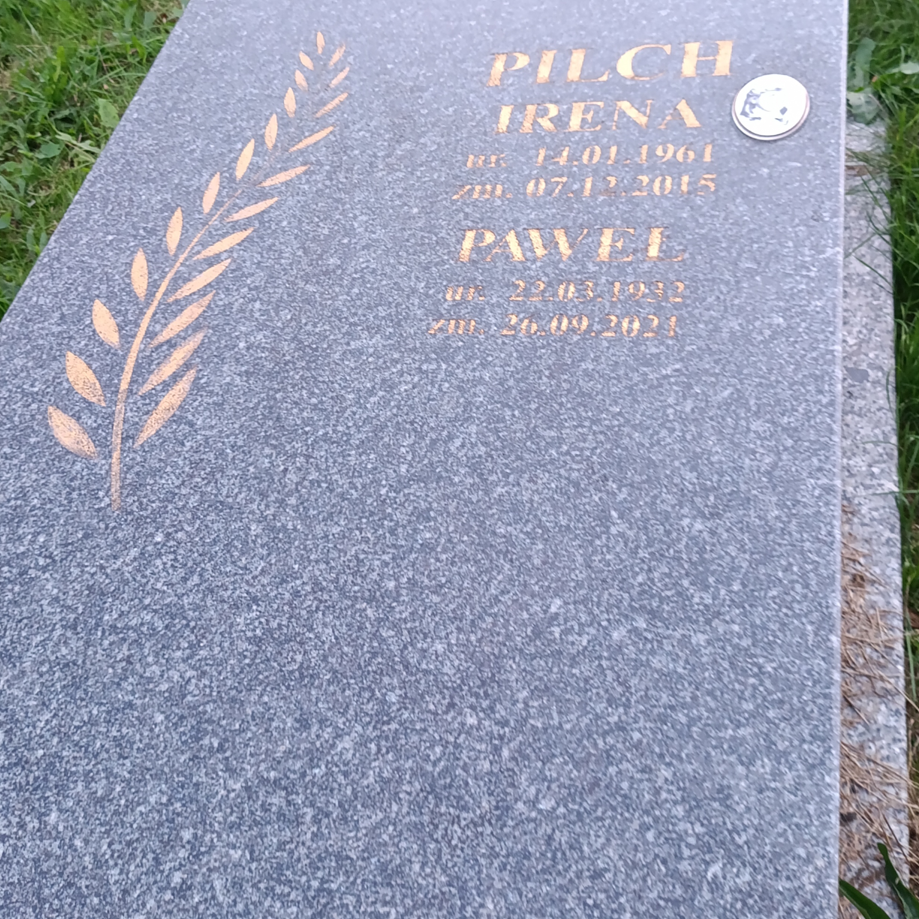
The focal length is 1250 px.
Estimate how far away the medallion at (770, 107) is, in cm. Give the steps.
Edge pixels: (731, 107), (810, 107)
True size ≈ 9.2 cm
Size in the image = 810 - 731 = 79 px
Distance = focal length · true size / size in the image = 1250 · 9.2 / 79 = 145.6 cm
